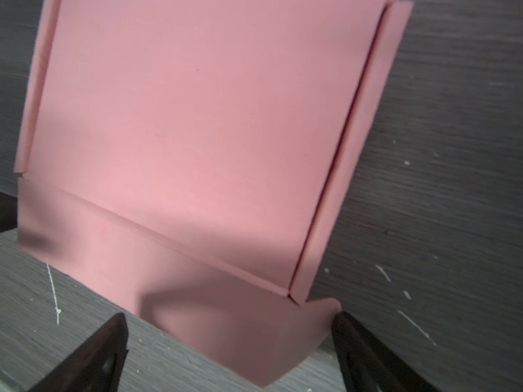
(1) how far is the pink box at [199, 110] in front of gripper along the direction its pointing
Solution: 3.2 cm along the approach axis.
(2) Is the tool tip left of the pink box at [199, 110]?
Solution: No.
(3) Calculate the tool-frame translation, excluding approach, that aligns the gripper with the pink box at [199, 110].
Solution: The gripper should go 1.2 cm to the left and 7.7 cm up.
